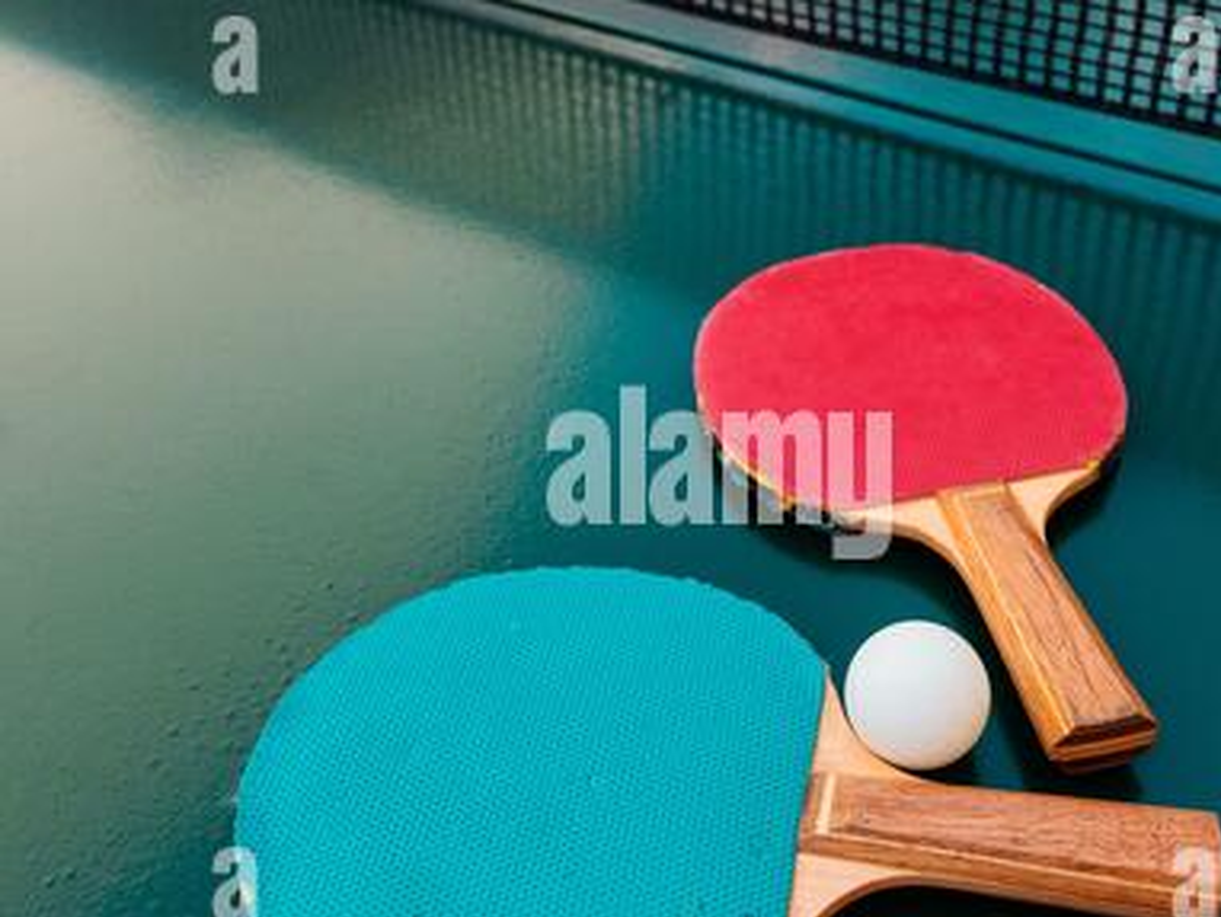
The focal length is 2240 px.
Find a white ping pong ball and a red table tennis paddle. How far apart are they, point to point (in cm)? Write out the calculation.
White ping pong ball: at (918, 694), depth ≈ 58.7 cm
Red table tennis paddle: at (950, 445), depth ≈ 69.1 cm
Difference in the image plane ≈ 7.1 cm
Depth difference = 69.1 - 58.7 = 10.4 cm
Distance = √(difference in the image plane² + depth difference²) = √(7.1² + 10.4²) = 12.6 cm
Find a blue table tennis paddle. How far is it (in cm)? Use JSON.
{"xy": [631, 790], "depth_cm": 59.9}
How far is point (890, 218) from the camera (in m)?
0.848
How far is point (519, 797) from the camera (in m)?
0.597
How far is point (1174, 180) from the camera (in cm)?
84.9
